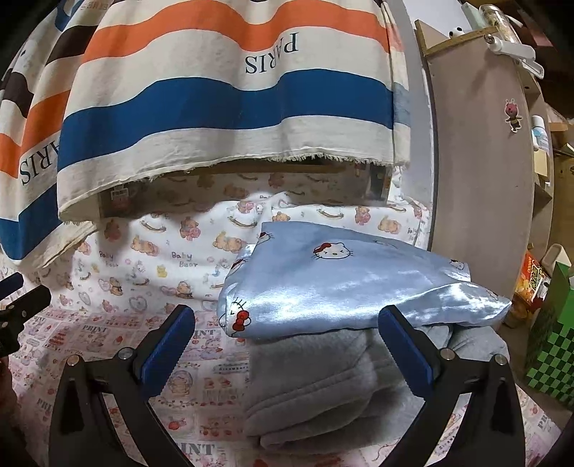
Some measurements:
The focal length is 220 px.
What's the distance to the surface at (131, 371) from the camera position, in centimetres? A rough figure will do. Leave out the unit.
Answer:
5
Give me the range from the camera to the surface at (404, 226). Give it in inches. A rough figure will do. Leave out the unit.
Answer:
14
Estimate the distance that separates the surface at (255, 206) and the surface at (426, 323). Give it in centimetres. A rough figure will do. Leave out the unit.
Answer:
24
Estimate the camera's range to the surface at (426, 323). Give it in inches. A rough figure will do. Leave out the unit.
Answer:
5
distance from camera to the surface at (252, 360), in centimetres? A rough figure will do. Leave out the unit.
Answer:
17
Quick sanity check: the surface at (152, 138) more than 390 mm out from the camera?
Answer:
no
